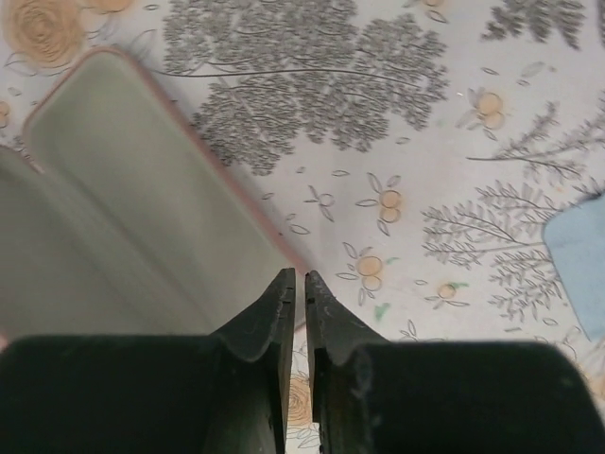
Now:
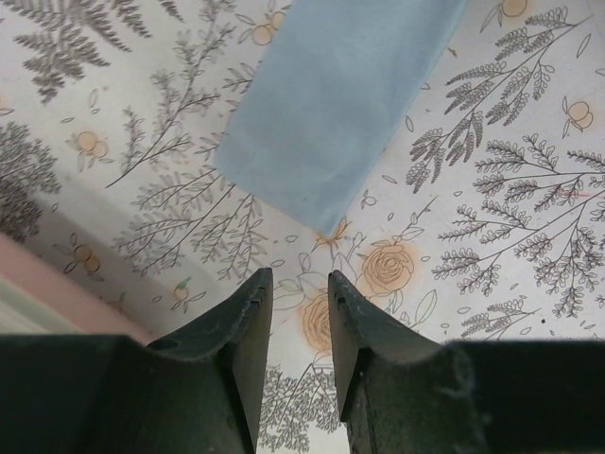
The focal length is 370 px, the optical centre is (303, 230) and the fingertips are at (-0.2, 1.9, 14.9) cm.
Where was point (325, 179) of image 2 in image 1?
out of view
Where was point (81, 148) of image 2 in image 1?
[477, 107]
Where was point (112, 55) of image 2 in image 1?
[591, 45]
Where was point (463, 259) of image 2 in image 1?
out of view
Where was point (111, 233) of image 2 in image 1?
[432, 200]
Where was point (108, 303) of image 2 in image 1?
[369, 255]
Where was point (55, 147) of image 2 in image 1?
[454, 87]
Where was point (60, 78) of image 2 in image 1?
[521, 26]
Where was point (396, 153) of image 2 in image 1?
out of view
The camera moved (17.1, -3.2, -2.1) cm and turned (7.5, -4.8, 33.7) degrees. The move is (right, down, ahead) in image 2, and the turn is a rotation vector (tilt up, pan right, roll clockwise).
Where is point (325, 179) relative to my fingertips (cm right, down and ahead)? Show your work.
In image 1: out of view, so can't triangulate
Depth by eye ≈ 19.0 cm
Right of the camera = (x − centre x) × depth ÷ focal length = (325 − 303) × 19.0 ÷ 370 = 1.1 cm
Down from the camera = (y − centre y) × depth ÷ focal length = (179 − 230) × 19.0 ÷ 370 = -2.6 cm
Offset = (right, down, depth) − fingertips = (1.1, -2.6, 19.0) − (-0.2, 1.9, 14.9) = (1.3, -4.5, 4.1) cm
Between the fingers? no
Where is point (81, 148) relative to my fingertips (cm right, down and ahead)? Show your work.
In image 1: (477, 107)
Lens distortion: small
Corrected for the turn = (477, 107) rotated by (-7.5, 4.8, -33.7) degrees = (421, 71)
Parallax in x = 421 − 81 = 340 px
Pixels from centre = 421 − 303 = 118 px
Depth = (focal length × move right − pixels from centre × move ahead) ÷ parallax = (370 × 17.1 − 118 × (-2.1)) ÷ 340 = (6327 − (-247.8)) ÷ 340 = 6574.8 ÷ 340 = 19.3 cm
Right of the camera ≈ -11.7 cm
Down from the camera ≈ -4.3 cm
Offset = (right, down, depth) − fingertips = (-11.7, -4.3, 19.3) − (-0.2, 1.9, 14.9) = (-11.5, -6.2, 4.4) cm
Between the fingers? no
